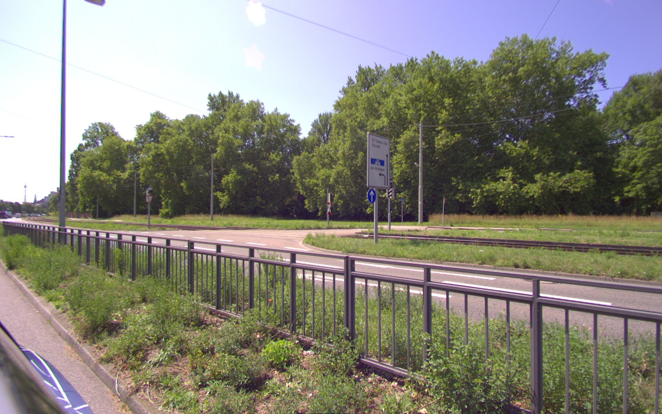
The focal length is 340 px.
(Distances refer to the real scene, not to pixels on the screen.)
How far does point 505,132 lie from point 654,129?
2340 centimetres

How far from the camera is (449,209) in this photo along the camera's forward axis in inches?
1611

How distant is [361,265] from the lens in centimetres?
1077

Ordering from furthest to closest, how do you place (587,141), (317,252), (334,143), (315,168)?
(334,143) > (315,168) > (587,141) > (317,252)

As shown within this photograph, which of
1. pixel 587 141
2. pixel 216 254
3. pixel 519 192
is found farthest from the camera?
pixel 587 141

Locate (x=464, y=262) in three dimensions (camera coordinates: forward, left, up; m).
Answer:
(10.46, -4.23, -1.68)

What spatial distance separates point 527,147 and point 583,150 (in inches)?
266

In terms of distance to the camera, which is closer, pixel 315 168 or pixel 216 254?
pixel 216 254

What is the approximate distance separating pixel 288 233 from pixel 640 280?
813 inches

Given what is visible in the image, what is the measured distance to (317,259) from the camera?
38.7ft

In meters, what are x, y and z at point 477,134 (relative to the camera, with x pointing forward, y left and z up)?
(43.40, -19.07, 8.76)

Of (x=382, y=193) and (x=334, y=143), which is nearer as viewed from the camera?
(x=382, y=193)

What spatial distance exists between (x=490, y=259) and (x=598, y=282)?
2.64 m

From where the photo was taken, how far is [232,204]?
63.5 m

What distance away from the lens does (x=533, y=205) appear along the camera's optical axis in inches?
1483

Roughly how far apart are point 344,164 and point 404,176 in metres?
9.82

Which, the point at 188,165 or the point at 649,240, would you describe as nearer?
the point at 649,240

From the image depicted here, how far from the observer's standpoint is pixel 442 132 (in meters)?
40.3

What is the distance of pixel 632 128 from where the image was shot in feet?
174

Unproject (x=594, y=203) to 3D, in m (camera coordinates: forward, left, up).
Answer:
(38.87, -30.33, 0.28)

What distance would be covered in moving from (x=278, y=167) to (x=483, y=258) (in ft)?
183

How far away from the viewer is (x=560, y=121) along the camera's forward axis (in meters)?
41.9

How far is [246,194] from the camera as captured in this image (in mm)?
68811
